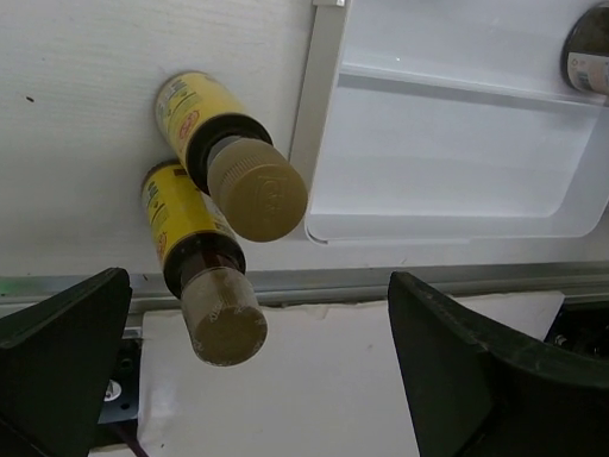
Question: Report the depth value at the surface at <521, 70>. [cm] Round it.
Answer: 34 cm

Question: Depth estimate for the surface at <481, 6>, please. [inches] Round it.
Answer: 12 in

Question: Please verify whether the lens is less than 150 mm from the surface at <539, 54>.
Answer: no

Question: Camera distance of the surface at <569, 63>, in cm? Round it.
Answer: 35 cm

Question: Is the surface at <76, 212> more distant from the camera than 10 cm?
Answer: yes

